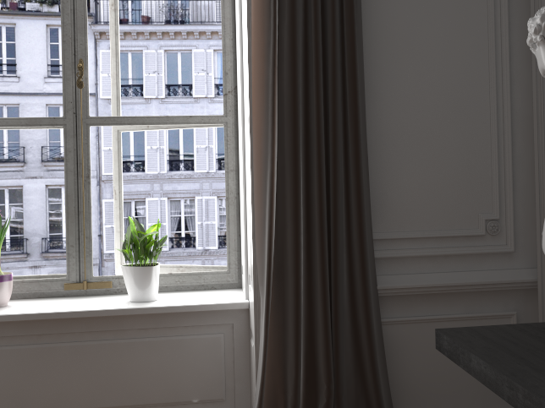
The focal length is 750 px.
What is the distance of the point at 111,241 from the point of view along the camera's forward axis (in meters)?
6.32

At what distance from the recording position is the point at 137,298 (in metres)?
3.26

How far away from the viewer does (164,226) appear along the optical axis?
6.37 meters

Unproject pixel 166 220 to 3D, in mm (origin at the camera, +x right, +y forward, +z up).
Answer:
(-885, 6367, -139)

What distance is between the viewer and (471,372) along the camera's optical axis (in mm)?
1928

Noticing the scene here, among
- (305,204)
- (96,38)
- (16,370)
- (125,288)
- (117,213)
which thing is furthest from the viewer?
(96,38)

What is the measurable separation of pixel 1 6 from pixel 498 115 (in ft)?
15.0

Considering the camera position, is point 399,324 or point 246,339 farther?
point 246,339

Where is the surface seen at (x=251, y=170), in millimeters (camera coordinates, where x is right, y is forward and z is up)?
(-78, 2857, 129)

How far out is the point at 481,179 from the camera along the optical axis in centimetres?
294

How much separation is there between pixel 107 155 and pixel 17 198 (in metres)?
0.78

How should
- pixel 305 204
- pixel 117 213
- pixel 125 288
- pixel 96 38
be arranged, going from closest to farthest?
pixel 305 204 → pixel 125 288 → pixel 117 213 → pixel 96 38

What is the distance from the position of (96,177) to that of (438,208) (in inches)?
156

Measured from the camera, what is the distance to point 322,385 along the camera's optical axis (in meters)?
2.75

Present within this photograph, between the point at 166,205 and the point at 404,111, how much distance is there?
3.75m

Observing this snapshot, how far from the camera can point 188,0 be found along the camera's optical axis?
6297mm

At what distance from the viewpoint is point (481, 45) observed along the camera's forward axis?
292cm

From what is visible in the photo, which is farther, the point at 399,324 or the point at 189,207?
the point at 189,207

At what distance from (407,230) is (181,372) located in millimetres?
1128

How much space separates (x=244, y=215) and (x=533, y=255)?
47.7 inches

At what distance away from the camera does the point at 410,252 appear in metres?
2.92

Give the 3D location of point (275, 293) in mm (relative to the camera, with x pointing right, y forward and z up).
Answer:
(13, 2784, -330)

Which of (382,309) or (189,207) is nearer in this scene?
(382,309)
